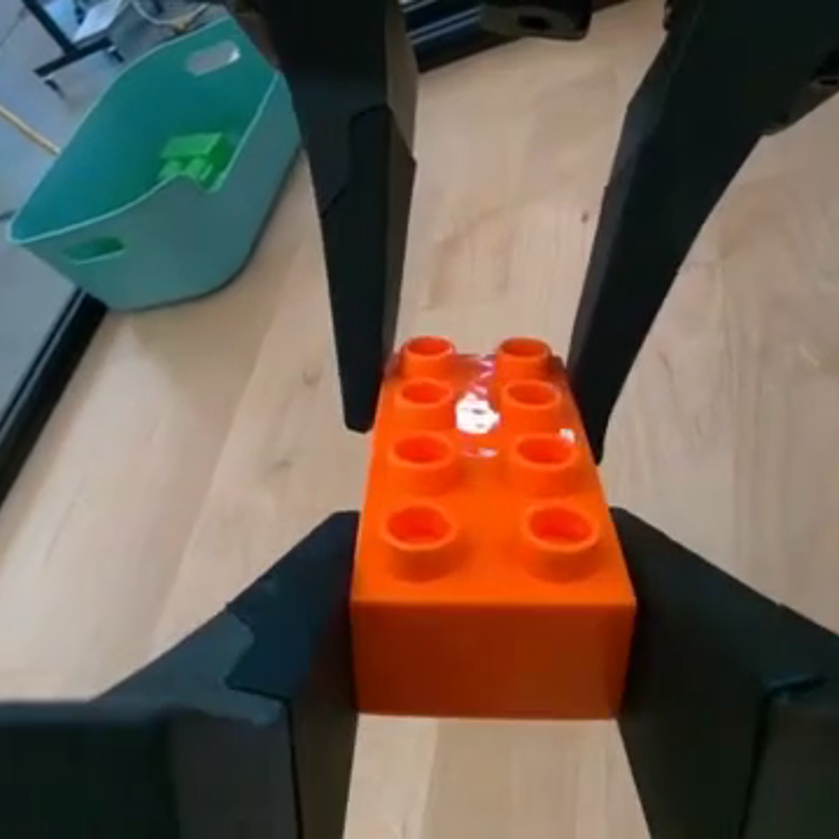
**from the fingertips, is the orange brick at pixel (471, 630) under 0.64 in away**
no

